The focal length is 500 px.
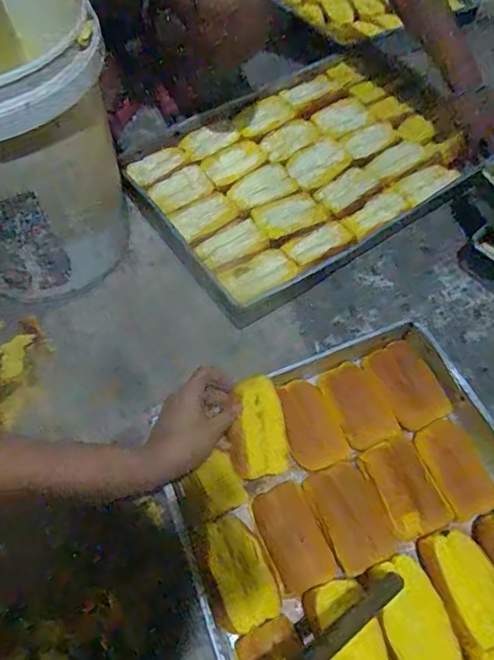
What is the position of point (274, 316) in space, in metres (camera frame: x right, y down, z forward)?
(0.041, -0.020, 0.748)

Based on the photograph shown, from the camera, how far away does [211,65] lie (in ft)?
2.833

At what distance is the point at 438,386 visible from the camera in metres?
0.655

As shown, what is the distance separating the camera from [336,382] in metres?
0.679

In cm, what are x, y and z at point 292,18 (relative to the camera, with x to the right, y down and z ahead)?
(9.7, -66.7, 107.8)

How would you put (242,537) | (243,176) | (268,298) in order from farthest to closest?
(243,176) > (268,298) > (242,537)

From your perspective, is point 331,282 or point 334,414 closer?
point 334,414

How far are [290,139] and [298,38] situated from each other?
357mm

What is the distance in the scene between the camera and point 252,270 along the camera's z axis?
2.475ft

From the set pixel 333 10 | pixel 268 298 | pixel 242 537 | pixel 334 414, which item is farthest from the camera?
pixel 333 10

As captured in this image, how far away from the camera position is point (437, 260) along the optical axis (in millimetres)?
796

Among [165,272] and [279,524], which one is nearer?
[279,524]

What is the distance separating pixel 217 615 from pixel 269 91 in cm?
85.3

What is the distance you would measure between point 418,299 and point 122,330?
1.484ft

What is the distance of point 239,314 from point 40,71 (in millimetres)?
388

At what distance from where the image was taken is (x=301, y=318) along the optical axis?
752mm

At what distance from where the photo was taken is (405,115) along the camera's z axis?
3.035ft

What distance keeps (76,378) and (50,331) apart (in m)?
0.091

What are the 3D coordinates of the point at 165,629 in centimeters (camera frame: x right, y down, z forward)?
(-8.8, 32.5, 54.7)

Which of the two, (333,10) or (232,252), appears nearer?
(232,252)

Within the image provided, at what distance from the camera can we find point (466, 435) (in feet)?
2.061

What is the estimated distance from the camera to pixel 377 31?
1.021 m

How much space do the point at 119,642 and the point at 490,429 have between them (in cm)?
49.2
